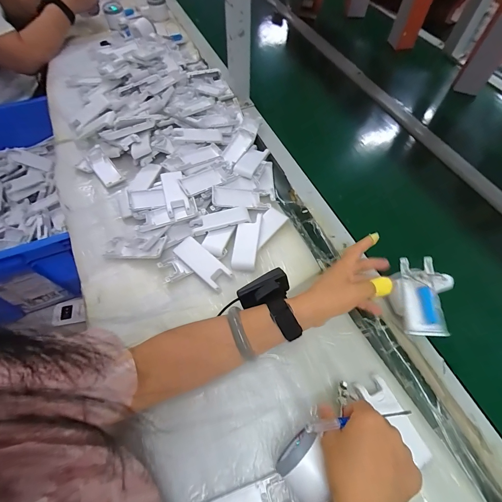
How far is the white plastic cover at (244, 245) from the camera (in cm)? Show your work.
Opposite edges: (257, 213), (249, 271)
Actual size ≈ 9.6 cm
Size in pixels = √((257 - 249)² + (271 - 213)²) = 59 px
Focal length ≈ 290 px
Distance from the camera = focal length · actual size / size in pixels = 290 · 9.6 / 59 = 47.2 cm
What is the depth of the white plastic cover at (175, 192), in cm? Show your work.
Opposite edges: (163, 173), (173, 217)
Actual size ≈ 7.9 cm
Size in pixels = √((173 - 163)² + (217 - 173)²) = 45 px
Distance from the camera = focal length · actual size / size in pixels = 290 · 7.9 / 45 = 50.9 cm
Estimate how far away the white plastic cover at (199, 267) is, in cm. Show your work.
Opposite edges: (174, 248), (219, 289)
Actual size ≈ 9.6 cm
Size in pixels = √((219 - 174)² + (289 - 248)²) = 61 px
Distance from the camera = focal length · actual size / size in pixels = 290 · 9.6 / 61 = 45.6 cm
